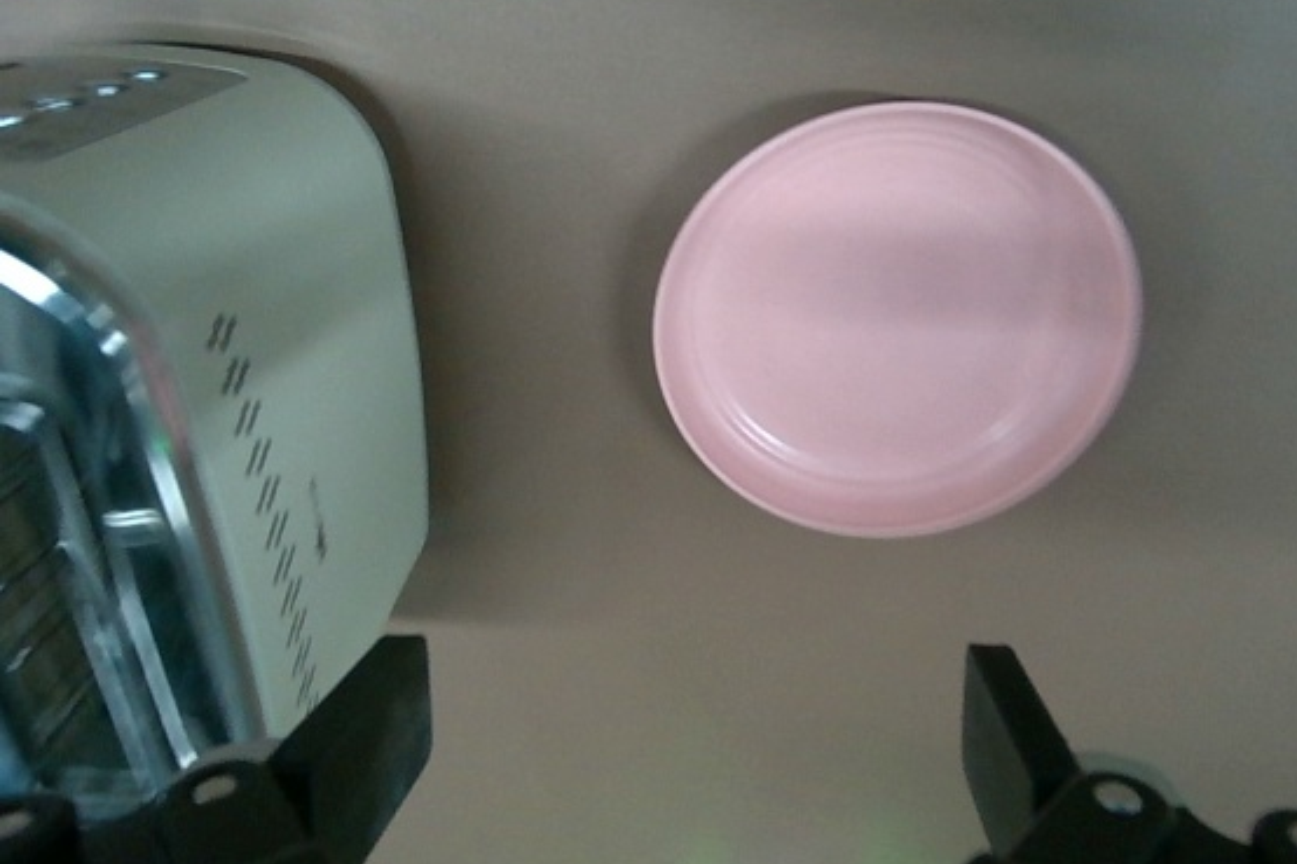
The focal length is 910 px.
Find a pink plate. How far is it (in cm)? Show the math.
Position in the image: (900, 314)
Edge pixels: (654, 320), (1141, 320)
Span in the image = 1141 - 654 = 487 px
True span ≈ 20.2 cm
Distance = focal length × true span / span in the image = 910 × 20.2 / 487 = 37.7 cm
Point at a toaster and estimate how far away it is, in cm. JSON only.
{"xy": [190, 457], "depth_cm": 22.7}
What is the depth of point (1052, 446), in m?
0.41
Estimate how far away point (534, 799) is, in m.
0.54
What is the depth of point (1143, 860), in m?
0.09
